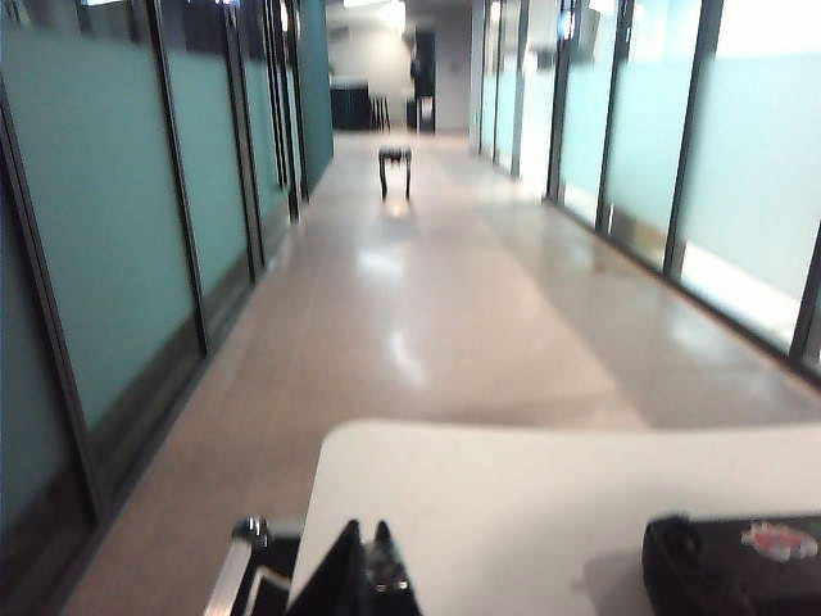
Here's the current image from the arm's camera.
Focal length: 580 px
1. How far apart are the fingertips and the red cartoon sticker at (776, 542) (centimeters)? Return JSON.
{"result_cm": 44.6}
